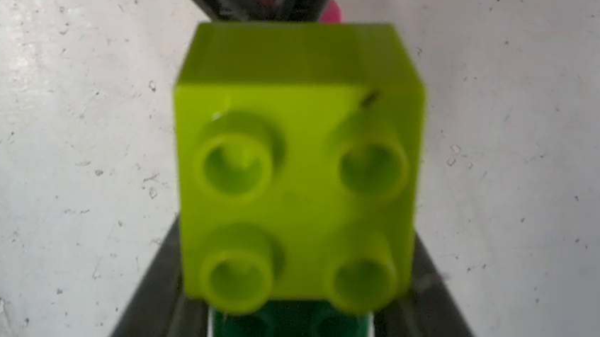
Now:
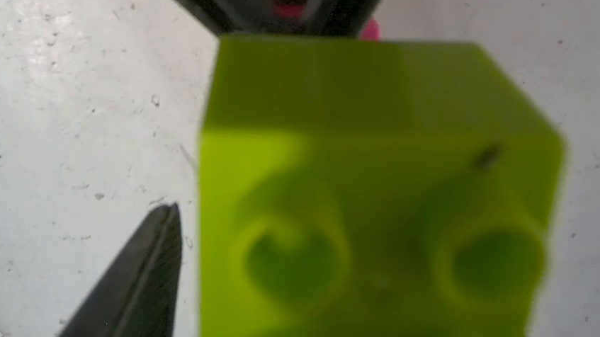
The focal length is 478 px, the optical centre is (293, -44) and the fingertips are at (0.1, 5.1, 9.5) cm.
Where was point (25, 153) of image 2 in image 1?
[35, 131]
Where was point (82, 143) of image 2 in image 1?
[86, 123]
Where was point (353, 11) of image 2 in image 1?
out of view
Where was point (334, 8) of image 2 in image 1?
out of view
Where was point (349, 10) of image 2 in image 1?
out of view
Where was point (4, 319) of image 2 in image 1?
[6, 288]
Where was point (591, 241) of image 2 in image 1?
[540, 226]
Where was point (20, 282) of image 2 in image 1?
[23, 253]
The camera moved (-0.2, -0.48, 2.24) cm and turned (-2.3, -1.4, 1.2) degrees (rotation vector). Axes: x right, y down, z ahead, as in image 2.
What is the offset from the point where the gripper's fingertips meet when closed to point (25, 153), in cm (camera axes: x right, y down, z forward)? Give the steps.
In image 1: (35, 131)
Lens distortion: small
Without the rotation = (35, 131) rotated by (2.3, 1.4, -1.2) degrees = (57, 113)
Parallax in y = 113 - 153 = -40 px
Pixels from centre = 113 - (-44) = 157 px
Depth = (focal length × move down - pixels from centre × move ahead) / parallax = (478 × (-0.48) - 157 × 2.24) / (-40) = (-229.44 - 351.68) / (-40) = -581.12 / (-40) = 14.5 cm
Right of the camera ≈ -8.1 cm
Down from the camera ≈ 5.6 cm
Offset = (right, down, depth) - fingertips = (-8.1, 5.6, 14.5) - (0.1, 5.1, 9.5) = (-8.2, 0.5, 5.0) cm
Between the fingers? no
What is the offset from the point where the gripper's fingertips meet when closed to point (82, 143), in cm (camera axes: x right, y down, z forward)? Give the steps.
In image 1: (86, 123)
Lens distortion: small
Without the rotation = (86, 123) rotated by (2.3, 1.4, -1.2) degrees = (106, 104)
Parallax in y = 104 - 143 = -39 px
Pixels from centre = 104 - (-44) = 148 px
Depth = (focal length × move down - pixels from centre × move ahead) / parallax = (478 × (-0.48) - 148 × 2.24) / (-39) = (-229.44 - 331.52) / (-39) = -560.96 / (-39) = 14.4 cm
Right of the camera ≈ -6.4 cm
Down from the camera ≈ 5.3 cm
Offset = (right, down, depth) - fingertips = (-6.4, 5.3, 14.4) - (0.1, 5.1, 9.5) = (-6.5, 0.2, 4.9) cm
Between the fingers? no
